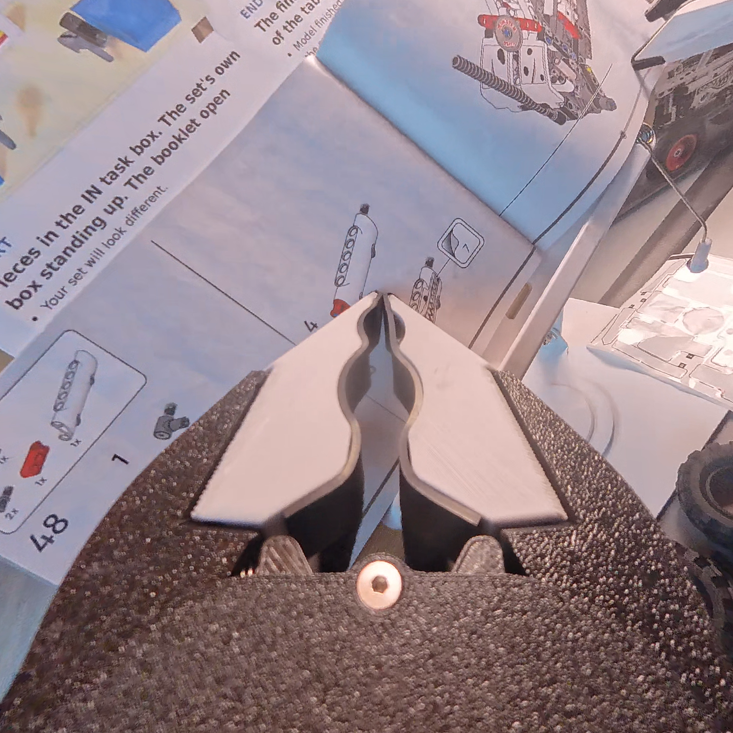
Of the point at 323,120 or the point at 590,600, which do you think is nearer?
the point at 590,600

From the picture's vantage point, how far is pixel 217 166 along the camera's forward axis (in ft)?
0.431

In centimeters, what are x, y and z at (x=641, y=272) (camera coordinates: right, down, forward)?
(23.6, -8.2, 31.0)

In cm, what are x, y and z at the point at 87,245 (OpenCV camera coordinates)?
(-8.8, -3.9, 12.6)

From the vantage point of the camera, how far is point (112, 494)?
0.126 metres

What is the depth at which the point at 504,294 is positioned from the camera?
152 millimetres

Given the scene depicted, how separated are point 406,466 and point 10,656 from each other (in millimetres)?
3248

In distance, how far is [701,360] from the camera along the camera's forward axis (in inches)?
9.64

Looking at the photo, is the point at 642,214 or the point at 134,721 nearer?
the point at 134,721

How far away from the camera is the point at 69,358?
4.88 inches

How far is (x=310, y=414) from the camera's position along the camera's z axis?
87 millimetres

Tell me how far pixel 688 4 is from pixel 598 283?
0.214m

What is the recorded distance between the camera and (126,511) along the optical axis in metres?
0.069

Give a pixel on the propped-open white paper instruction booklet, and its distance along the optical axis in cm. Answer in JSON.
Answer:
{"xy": [378, 160], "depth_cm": 14.2}

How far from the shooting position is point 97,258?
0.127m

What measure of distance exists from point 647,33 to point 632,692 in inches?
10.61

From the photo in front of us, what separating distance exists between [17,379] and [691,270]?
361mm

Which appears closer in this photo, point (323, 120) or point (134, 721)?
point (134, 721)
